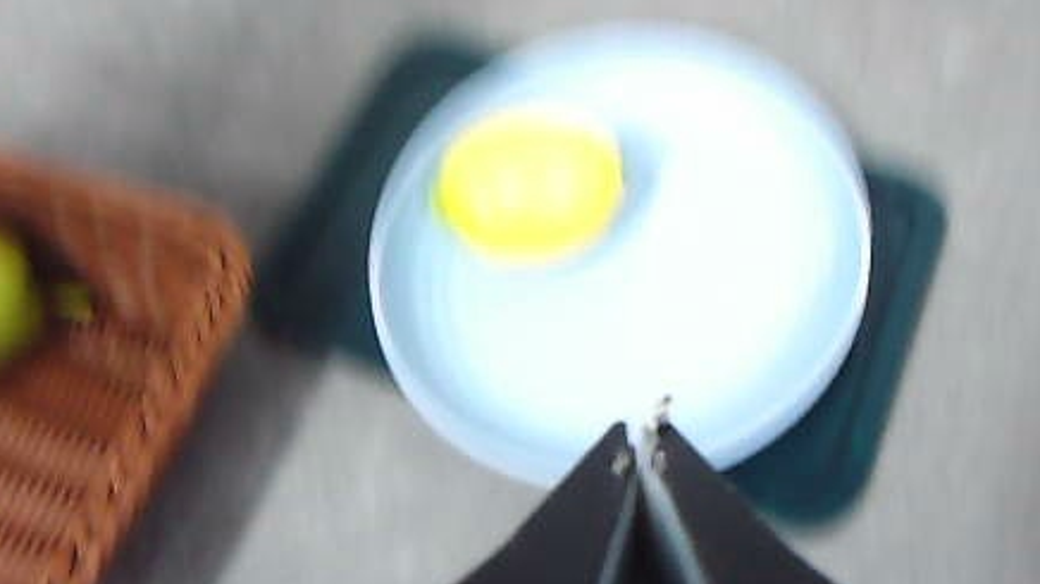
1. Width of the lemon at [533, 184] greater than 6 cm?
Yes
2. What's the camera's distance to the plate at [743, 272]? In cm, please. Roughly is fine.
44 cm
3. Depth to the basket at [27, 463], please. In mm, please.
420 mm
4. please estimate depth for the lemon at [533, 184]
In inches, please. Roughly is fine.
16 in
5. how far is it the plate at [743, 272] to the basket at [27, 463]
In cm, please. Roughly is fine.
29 cm
